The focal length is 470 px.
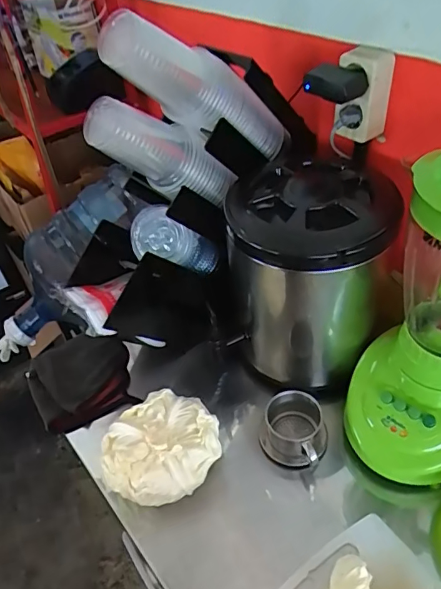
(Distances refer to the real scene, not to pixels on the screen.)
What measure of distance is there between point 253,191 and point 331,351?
25.1 cm

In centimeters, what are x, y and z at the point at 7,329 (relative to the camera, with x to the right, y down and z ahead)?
(-43.4, 7.1, 96.1)

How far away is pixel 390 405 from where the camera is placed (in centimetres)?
58.3

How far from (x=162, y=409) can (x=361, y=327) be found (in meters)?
0.29

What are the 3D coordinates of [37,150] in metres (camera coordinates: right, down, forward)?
(-0.441, -0.347, 1.134)

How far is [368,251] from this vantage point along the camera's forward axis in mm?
525

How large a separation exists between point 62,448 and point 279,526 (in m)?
1.12

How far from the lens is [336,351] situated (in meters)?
0.67

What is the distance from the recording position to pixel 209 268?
718mm

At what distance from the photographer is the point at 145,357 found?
0.78 m

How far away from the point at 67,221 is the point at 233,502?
0.62m

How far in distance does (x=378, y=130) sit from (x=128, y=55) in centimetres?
33.6

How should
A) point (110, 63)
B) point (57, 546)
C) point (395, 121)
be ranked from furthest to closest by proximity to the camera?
point (57, 546)
point (395, 121)
point (110, 63)

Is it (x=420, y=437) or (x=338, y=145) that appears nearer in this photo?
(x=420, y=437)

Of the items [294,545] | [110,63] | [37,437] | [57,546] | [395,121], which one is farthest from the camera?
[37,437]

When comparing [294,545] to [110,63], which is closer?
[110,63]

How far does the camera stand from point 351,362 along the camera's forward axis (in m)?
0.67

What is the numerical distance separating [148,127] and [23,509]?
1.30 meters

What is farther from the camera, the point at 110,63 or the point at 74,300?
the point at 74,300

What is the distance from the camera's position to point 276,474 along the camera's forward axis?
0.63m

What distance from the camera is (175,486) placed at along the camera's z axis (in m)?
0.56

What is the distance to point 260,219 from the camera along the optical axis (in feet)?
2.11

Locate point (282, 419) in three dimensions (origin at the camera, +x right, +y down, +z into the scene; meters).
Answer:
(0.087, 0.178, 0.668)
